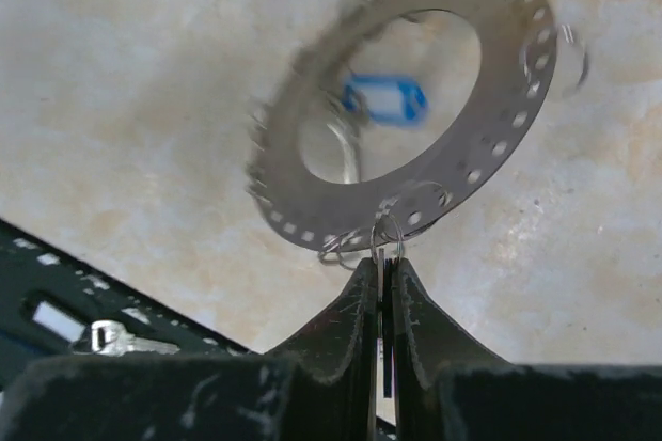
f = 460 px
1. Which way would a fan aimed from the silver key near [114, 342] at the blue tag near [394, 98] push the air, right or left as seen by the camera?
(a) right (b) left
a
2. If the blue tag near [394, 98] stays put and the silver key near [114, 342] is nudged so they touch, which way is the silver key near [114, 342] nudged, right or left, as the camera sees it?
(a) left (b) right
b
